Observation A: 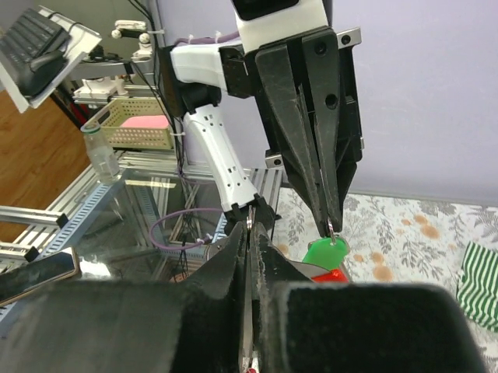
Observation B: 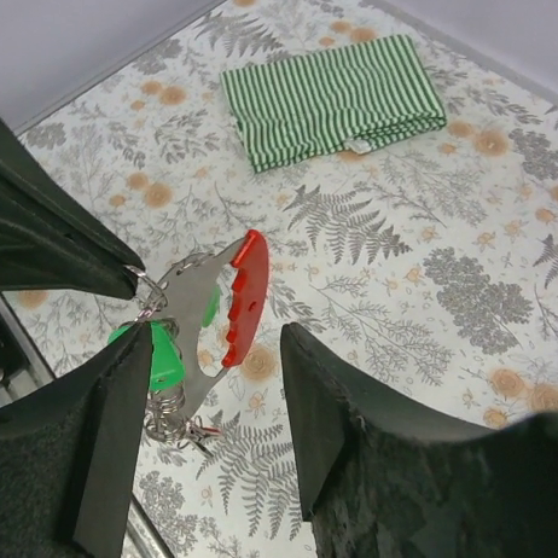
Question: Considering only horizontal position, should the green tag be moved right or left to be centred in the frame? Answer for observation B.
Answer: right

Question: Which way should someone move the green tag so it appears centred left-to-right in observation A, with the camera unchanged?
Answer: left

